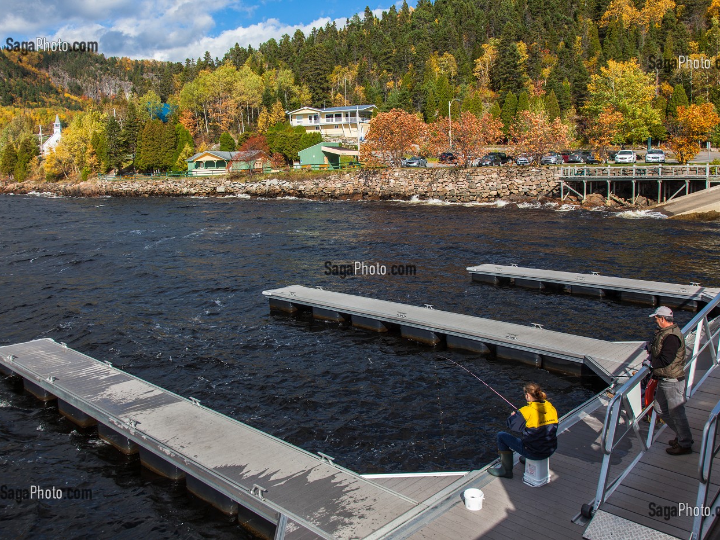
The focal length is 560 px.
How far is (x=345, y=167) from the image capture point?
78.8 meters

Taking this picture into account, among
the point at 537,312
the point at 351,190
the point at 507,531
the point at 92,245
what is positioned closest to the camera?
the point at 507,531

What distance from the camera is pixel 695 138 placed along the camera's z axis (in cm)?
5595

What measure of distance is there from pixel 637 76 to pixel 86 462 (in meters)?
82.7

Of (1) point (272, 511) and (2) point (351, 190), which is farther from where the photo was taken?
(2) point (351, 190)

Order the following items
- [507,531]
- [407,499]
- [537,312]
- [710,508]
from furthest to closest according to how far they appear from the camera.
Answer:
1. [537,312]
2. [407,499]
3. [507,531]
4. [710,508]

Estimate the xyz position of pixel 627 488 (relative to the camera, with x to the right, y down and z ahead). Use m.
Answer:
(3.66, 2.98, 7.64)

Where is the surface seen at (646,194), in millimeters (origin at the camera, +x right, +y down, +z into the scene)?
(25361, -6656, 49373)

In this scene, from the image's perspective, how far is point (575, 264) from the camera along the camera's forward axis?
2889 centimetres

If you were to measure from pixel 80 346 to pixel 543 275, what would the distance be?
19.1m

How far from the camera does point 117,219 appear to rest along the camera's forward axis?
56937 mm

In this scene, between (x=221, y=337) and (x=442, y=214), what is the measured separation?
108 feet

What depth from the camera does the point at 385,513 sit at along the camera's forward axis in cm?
894

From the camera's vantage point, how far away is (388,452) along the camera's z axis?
41.7 ft

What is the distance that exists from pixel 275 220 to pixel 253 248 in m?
13.4

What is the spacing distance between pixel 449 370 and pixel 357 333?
4664mm

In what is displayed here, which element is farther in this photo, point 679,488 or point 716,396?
point 716,396

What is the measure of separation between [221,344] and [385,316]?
231 inches

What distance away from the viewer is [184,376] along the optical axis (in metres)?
17.3

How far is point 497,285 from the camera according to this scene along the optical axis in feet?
85.2

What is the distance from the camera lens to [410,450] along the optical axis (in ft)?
41.8

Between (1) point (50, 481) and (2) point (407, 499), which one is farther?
(1) point (50, 481)

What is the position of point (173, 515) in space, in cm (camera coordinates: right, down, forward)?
(-359, 473, 1089)
